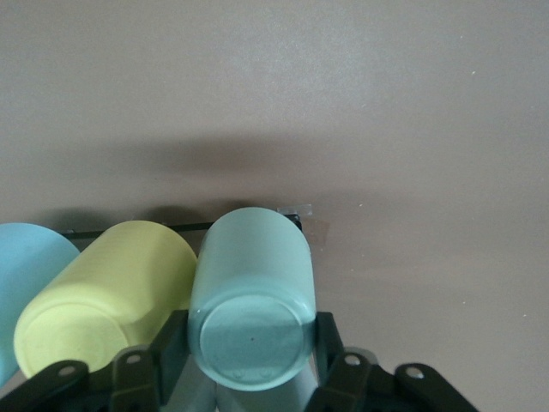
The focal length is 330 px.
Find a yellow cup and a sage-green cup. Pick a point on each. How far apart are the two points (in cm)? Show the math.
Yellow cup: pixel (107, 292), depth ≈ 14.2 cm
Sage-green cup: pixel (250, 287), depth ≈ 13.6 cm
Difference across the image ≈ 6.2 cm
Depth difference = 14.2 - 13.6 = 0.6 cm
Total distance = √(difference across the image² + depth difference²) = √(6.2² + 0.6²) = 6.2 cm
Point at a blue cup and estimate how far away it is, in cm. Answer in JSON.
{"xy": [27, 270], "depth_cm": 16.7}
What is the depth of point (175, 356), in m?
0.134
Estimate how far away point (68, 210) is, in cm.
28.4
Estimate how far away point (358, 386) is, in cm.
10.0
